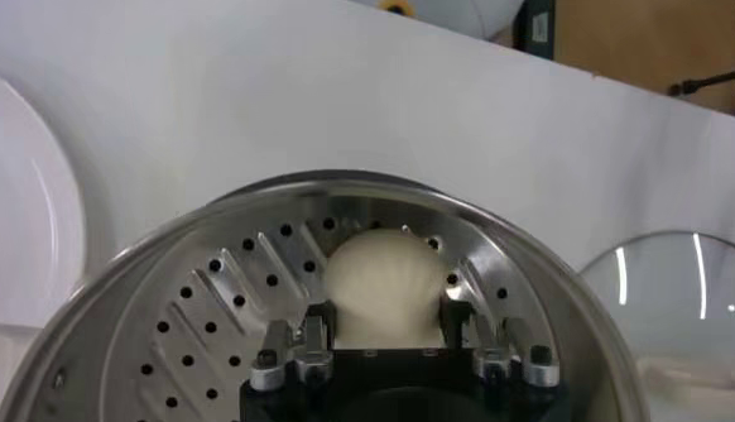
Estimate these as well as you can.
Q: Along the viewing direction, how far away is pixel (581, 334)? Reply in plain English.
A: Roughly 21.7 cm.
Q: Please verify whether the lens is less than 8 cm from pixel (140, 244).
A: No
Q: am i right that pixel (119, 402) is further from camera than pixel (456, 38)
A: No
Q: Which is nearer to the camera, would you say: pixel (615, 221) or pixel (121, 354)? Reply in plain English.
A: Pixel (121, 354) is nearer the lens.
Q: At what distance from the camera does pixel (336, 214) appear? Reply in plain English.
A: Somewhere near 23.8 cm.
Q: How far off is pixel (615, 221) from pixel (581, 334)? Reply in plain English.
A: ~23.9 cm
